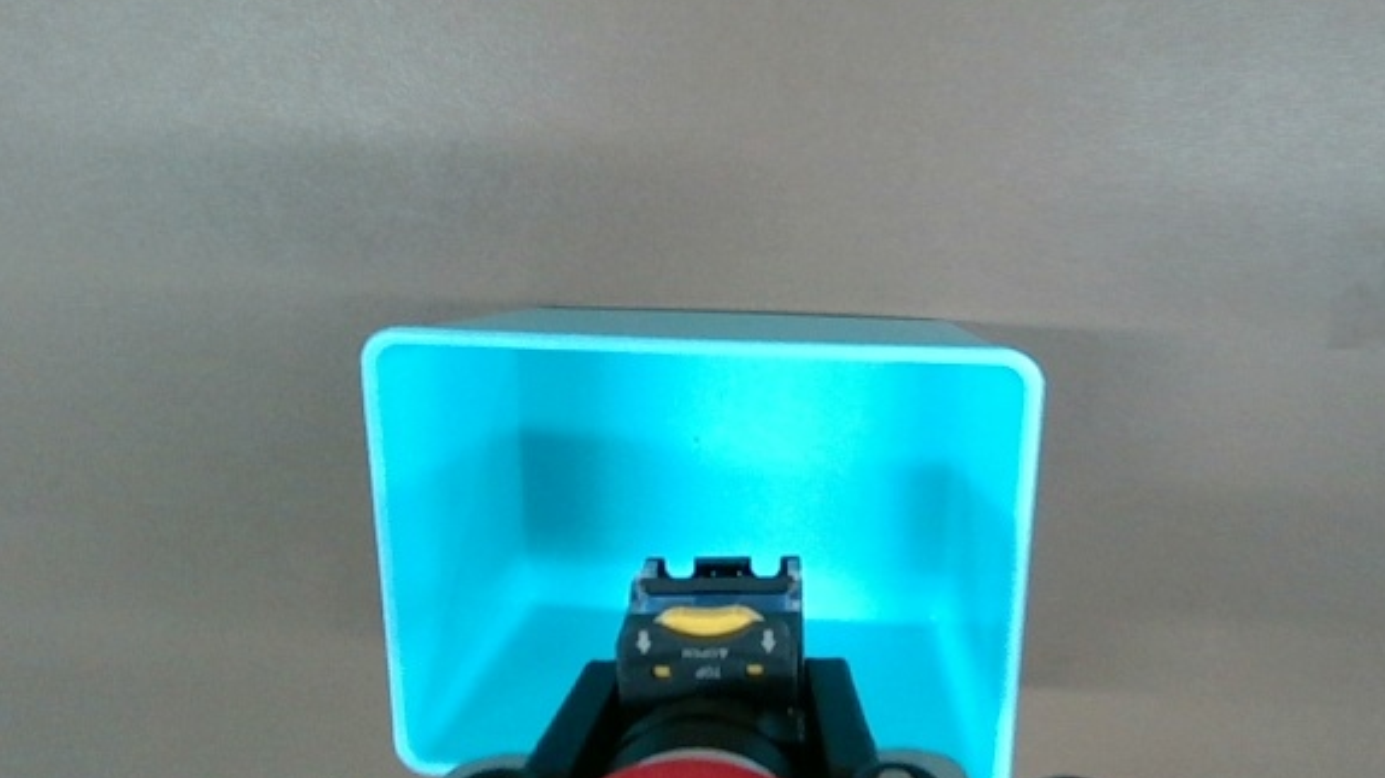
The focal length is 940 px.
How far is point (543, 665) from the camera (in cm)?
25.9
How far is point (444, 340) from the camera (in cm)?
19.9
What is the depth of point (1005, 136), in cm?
24.9
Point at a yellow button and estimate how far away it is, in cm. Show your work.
Location: (685, 620)
Edges: (661, 624), (762, 619)
Apparent size = sqrt((762 - 661)**2 + (624 - 619)**2) = 101 px
Physical size ~ 1.5 cm
Depth = focal length * physical size / apparent size = 940 * 1.5 / 101 = 14.0 cm
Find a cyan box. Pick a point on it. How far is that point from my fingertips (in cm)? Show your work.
Where the fingertips would meet: pixel (717, 712), depth ~ 16.4 cm
Cyan box: pixel (557, 446), depth ~ 27.6 cm
Ahead = object depth - fingertip depth = 27.6 - 16.4 = 11.2 cm
Right of the fingertips ~ -5.4 cm
Down from the fingertips ~ -3.6 cm
Distance = sqrt(ahead**2 + right**2 + down**2) = sqrt(11.2**2 + (-5.4)**2 + (-3.6)**2) = 12.9 cm
